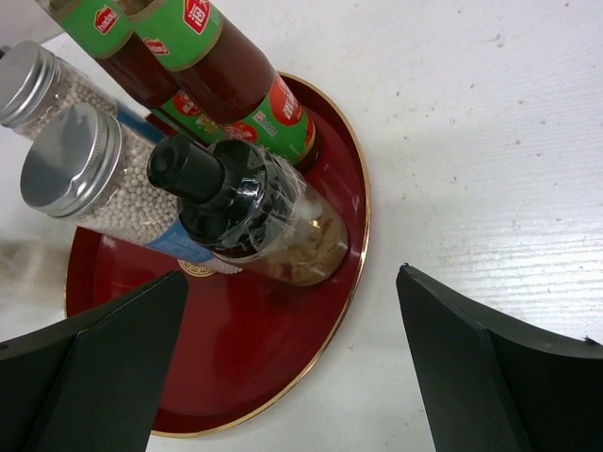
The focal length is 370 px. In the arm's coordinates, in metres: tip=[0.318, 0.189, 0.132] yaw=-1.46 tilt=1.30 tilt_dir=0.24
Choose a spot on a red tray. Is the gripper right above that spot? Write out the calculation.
Red tray: pixel (254, 333)
Where the gripper would land: (372, 318)
Gap right in the picture ≈ -0.087 m
Gap up in the picture ≈ -0.004 m
Picture right, in the arm's axes = (cos(yaw), sin(yaw)) = (cos(-1.46), sin(-1.46)) = (0.111, -0.994)
Picture up, in the arm's axes = (-sin(yaw), cos(yaw)) = (0.994, 0.111)
Move = gap right · picture right + gap up · picture up = -0.087 · (0.111, -0.994) + (-0.004) · (0.994, 0.111) = (-0.014, 0.086) m
Target = tip + move = (0.318, 0.189) + (-0.014, 0.086) = (0.304, 0.275) m
Length of the move = √((-0.014)² + 0.086²) = 0.087 m
Lined up (within 0.02 m)? 0.087 ≥ 0.02, so no
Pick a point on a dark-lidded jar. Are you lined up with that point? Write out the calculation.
Dark-lidded jar: pixel (248, 206)
Where the gripper would land: (372, 318)
Gap right in the picture ≈ -0.020 m
Gap up in the picture ≈ 0.035 m
Picture right, in the arm's axes = (cos(yaw), sin(yaw)) = (cos(-1.46), sin(-1.46)) = (0.111, -0.994)
Picture up, in the arm's axes = (-sin(yaw), cos(yaw)) = (0.994, 0.111)
Move = gap right · picture right + gap up · picture up = -0.020 · (0.111, -0.994) + 0.035 · (0.994, 0.111) = (0.033, 0.024) m
Target = tip + move = (0.318, 0.189) + (0.033, 0.024) = (0.351, 0.213) m
Length of the move = √(0.033² + 0.024²) = 0.041 m
Lined up (within 0.02 m)? 0.041 ≥ 0.02, so no
